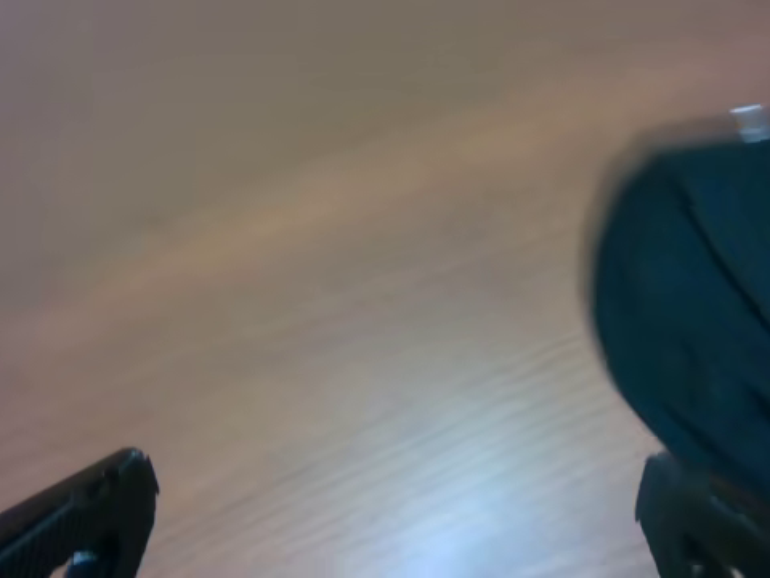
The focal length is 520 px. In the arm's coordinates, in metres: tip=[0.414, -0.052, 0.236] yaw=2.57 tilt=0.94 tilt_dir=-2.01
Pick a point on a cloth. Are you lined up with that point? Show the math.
Cloth: pixel (756, 272)
Going straight down, the gripper lands at: (473, 543)
Offset right in the picture: about 0.199 m
Offset up in the picture: about 0.161 m
Picture right, in the arm's axes = (cos(yaw), sin(yaw)) = (cos(2.57), sin(2.57)) = (-0.841, 0.541)
Picture up, in the arm's axes = (-sin(yaw), cos(yaw)) = (-0.541, -0.841)
Move = offset right * picture right + offset up * picture up = 0.199 * (-0.841, 0.541) + 0.161 * (-0.541, -0.841) = (-0.254, -0.028) m
New position = tip + move = (0.414, -0.052) + (-0.254, -0.028) = (0.160, -0.080) m
Distance to move = sqrt((-0.254)^2 + (-0.028)^2) = 0.256 m
Lined up (within 0.02 m)? 0.256 >= 0.02, so no
